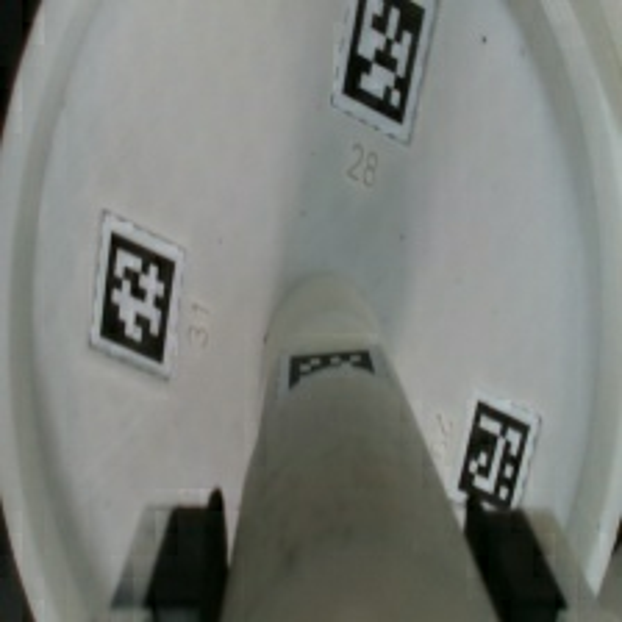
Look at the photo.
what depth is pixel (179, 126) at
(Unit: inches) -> 5.3 inches, roughly.
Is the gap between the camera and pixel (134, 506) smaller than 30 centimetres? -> yes
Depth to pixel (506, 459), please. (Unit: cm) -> Its depth is about 15.5 centimetres.
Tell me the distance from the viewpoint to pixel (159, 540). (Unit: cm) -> It's roughly 7.6 centimetres from the lens.
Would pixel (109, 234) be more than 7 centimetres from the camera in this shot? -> yes
